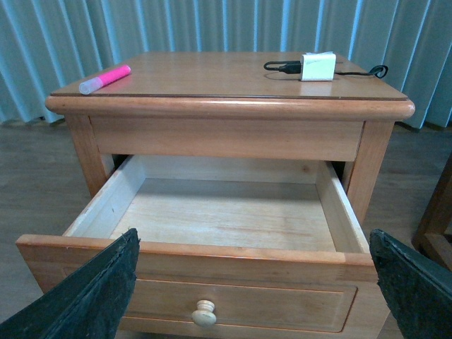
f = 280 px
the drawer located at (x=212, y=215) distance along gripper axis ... 28.1 centimetres
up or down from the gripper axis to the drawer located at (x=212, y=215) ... down
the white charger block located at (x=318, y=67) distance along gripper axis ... 35.8 centimetres
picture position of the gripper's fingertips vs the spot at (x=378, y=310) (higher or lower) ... higher
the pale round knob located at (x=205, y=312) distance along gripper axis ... 9.2 centimetres
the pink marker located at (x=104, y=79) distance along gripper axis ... 35.5 centimetres
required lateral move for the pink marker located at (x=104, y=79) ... left
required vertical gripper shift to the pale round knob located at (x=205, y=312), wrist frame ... 18.5 centimetres down
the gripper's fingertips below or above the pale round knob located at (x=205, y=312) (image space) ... above
